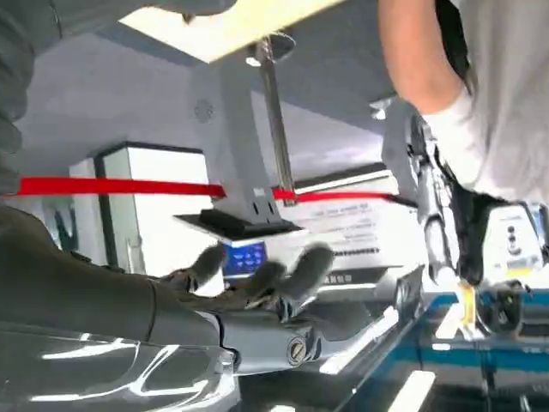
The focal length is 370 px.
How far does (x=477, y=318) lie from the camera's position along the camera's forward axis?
1.80m

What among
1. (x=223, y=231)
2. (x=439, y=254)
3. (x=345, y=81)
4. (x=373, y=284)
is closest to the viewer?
(x=223, y=231)

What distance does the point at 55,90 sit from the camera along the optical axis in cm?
221.4

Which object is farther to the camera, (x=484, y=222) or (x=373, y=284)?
(x=373, y=284)

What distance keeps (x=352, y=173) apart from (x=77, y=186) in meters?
6.48

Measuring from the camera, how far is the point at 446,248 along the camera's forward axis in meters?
1.75

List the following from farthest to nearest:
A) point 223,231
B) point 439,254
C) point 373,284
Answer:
1. point 373,284
2. point 439,254
3. point 223,231

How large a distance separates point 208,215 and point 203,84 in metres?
0.52

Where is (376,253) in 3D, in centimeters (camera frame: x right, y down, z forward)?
(195.1, 91.6, 714.1)

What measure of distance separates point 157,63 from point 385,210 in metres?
5.71

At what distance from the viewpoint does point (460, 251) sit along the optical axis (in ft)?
5.89

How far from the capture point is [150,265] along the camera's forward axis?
344.4 centimetres

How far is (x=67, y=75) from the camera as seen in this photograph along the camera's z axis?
2.07 meters

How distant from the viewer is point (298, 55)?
7.282 ft

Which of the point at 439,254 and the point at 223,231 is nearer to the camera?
the point at 223,231

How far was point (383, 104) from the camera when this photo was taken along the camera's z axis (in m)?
3.39

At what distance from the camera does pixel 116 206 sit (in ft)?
11.58

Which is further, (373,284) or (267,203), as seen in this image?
(373,284)

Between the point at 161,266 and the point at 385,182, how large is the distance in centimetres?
465.6

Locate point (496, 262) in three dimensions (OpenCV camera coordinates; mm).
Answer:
(991, 251, 1654)

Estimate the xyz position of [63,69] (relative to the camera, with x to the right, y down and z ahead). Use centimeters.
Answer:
(-115.1, -74.4, 201.2)

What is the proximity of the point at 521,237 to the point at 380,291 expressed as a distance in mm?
5641

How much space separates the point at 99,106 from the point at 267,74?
1278 millimetres
